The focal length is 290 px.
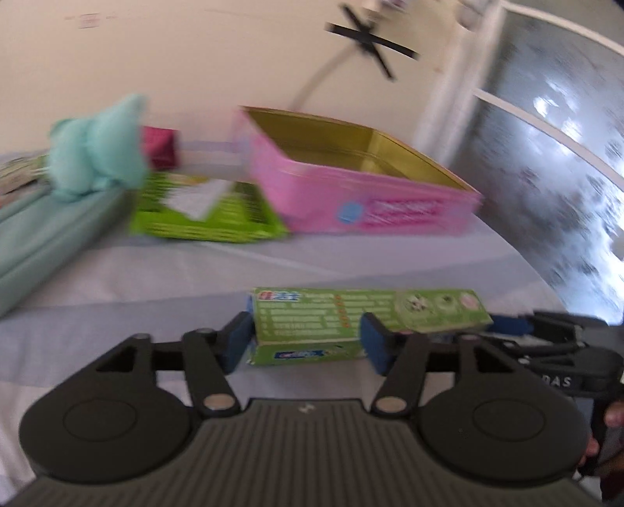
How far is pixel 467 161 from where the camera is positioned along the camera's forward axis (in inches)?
24.86

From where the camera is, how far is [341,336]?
15.0cm

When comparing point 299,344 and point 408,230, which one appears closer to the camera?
point 299,344

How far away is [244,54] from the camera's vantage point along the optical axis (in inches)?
16.16

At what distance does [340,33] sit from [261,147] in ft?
1.138

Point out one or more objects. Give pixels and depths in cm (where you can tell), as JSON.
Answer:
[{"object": "green wipes pack", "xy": [207, 218], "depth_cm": 23.3}, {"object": "teal plush toy", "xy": [97, 156], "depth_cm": 19.9}, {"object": "open pink tin", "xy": [363, 203], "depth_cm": 29.9}, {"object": "long green toothpaste box", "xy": [351, 316], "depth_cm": 16.1}, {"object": "window", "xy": [566, 176]}, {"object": "teal pouch", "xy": [46, 242]}]

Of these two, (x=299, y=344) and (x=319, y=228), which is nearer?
(x=299, y=344)

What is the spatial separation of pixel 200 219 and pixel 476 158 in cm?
66.7

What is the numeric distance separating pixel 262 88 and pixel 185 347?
0.503m

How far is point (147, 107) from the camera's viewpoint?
1.305 feet

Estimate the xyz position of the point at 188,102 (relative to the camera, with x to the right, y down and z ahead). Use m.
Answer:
(-0.199, -0.254, 0.426)

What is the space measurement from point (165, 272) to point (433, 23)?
742mm

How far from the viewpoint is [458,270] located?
320 millimetres

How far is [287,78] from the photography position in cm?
47.2

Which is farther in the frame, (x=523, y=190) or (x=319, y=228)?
(x=523, y=190)

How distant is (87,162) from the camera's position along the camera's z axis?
0.202 metres

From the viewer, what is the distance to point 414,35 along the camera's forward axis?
492 millimetres

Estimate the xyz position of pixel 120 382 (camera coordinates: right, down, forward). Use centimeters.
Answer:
(-4.8, 3.4, 5.9)
